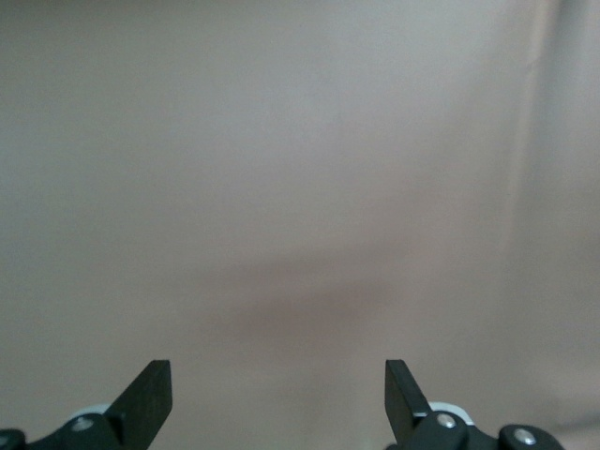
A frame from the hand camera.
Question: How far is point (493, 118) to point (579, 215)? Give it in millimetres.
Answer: 235

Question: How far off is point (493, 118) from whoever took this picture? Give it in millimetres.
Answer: 599

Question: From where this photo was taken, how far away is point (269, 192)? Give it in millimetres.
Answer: 612

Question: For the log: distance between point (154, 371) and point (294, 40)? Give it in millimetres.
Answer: 556

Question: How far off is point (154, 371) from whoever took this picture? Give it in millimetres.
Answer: 139

